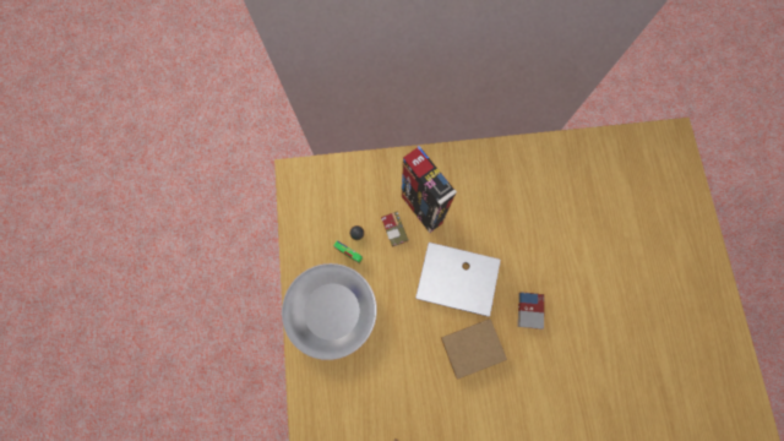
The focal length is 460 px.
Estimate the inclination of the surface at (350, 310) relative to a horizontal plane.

0 degrees.

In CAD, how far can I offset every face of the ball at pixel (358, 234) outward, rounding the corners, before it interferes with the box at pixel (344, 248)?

2cm.

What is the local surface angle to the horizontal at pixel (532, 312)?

0 degrees.

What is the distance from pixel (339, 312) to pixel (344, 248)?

11cm.

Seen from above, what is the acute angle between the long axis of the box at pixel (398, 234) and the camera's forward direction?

20 degrees.

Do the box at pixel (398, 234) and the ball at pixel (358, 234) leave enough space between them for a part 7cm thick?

No.

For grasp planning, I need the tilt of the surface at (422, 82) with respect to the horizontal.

90 degrees.

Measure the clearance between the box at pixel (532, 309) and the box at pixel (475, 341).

4cm.

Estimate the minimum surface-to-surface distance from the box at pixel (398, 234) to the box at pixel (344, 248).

6cm.

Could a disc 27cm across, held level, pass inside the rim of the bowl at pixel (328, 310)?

No.

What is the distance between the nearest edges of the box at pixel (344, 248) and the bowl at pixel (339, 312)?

2cm.

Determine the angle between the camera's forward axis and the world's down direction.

14 degrees.

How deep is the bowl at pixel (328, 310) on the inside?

4cm.

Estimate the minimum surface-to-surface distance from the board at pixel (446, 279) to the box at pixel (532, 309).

5cm.

